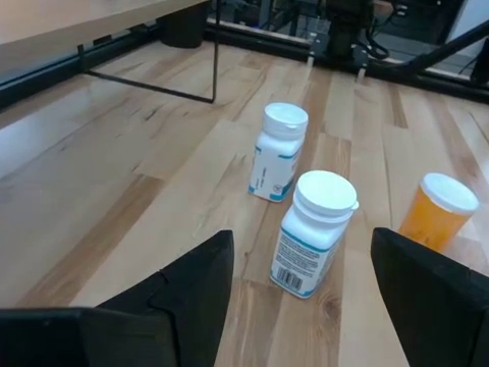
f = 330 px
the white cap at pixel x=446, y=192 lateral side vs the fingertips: Right
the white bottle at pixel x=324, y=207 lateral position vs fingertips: 0.021 metres right
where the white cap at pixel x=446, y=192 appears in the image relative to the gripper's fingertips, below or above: Above
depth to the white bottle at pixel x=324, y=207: 0.197 metres
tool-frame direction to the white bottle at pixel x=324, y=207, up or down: Down
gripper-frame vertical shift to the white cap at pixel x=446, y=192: 0.036 metres down
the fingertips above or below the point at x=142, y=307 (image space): Above
